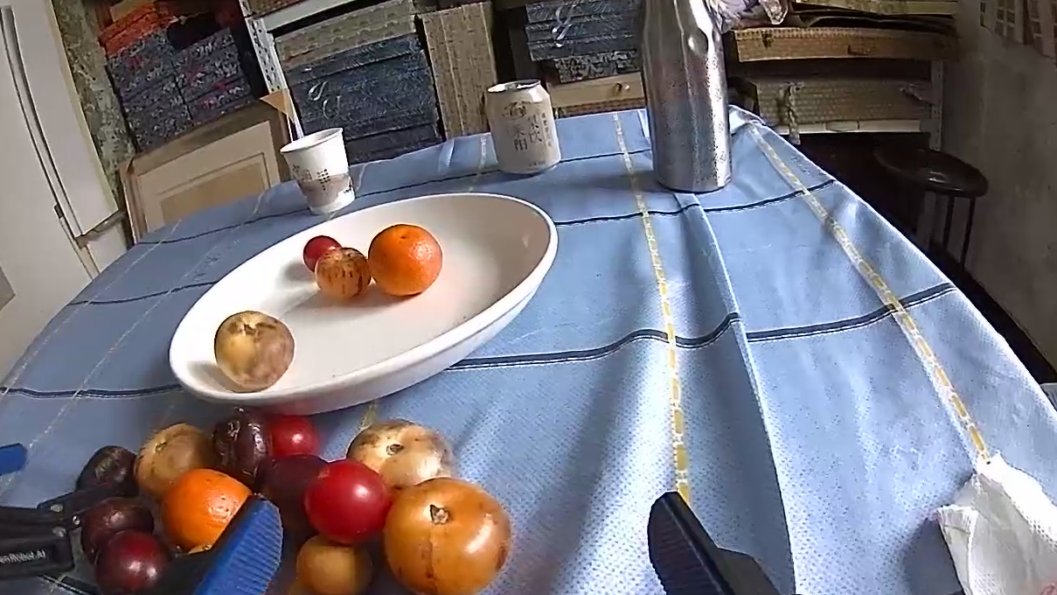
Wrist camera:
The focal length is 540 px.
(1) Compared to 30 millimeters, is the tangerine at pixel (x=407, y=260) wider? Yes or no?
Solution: yes
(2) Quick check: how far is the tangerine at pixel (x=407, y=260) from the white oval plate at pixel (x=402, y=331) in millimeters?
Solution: The vector from the tangerine at pixel (x=407, y=260) to the white oval plate at pixel (x=402, y=331) has a length of 44 millimeters.
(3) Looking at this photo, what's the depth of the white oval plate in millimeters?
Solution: The scene depth at the white oval plate is 315 millimeters.
